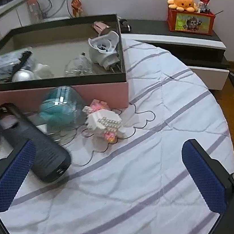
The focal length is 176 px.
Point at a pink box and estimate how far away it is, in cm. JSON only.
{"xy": [21, 99], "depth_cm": 23.5}
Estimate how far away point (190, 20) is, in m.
1.024
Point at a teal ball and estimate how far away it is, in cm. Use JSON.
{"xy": [60, 109], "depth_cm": 20.5}
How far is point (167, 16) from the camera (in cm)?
124.5
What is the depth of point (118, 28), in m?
0.344
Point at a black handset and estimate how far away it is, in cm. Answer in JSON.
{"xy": [47, 154], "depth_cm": 16.7}
